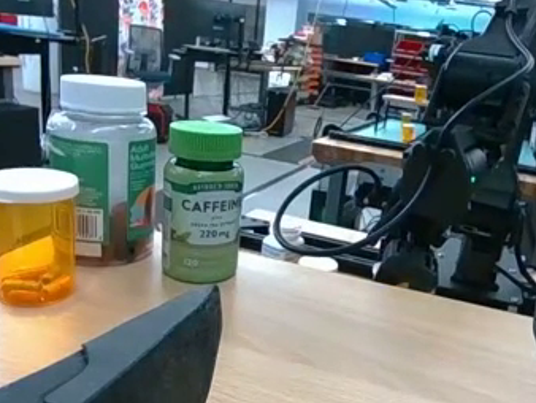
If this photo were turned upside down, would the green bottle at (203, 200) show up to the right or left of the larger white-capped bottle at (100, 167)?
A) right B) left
B
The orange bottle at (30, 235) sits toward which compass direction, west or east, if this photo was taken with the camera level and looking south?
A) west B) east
B
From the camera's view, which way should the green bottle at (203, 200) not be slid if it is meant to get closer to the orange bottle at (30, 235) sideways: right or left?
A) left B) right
B
